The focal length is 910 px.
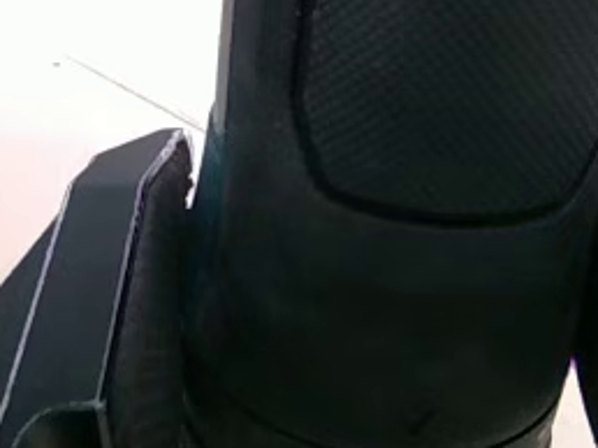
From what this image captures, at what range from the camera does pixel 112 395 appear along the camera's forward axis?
0.06 metres

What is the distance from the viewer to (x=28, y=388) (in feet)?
0.20

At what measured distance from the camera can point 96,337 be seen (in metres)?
0.06

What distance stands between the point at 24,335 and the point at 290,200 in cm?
2.2

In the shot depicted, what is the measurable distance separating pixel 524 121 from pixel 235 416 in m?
0.04

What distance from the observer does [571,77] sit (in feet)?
0.22

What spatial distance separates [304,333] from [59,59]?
402 mm

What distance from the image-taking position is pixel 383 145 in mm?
68

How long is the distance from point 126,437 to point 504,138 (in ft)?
0.11

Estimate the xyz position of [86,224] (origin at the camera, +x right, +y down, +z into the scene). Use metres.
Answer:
(-0.017, 0.000, 0.074)

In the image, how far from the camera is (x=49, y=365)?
0.06m

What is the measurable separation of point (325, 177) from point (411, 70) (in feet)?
0.04

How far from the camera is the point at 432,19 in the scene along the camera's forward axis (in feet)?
0.21

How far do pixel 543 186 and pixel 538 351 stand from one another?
1.7 cm

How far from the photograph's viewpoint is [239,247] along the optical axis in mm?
76

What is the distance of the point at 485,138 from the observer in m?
0.07

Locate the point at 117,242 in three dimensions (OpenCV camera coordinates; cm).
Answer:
(-1.4, 0.1, 7.2)

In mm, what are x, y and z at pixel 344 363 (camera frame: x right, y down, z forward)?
(4, 11, 77)
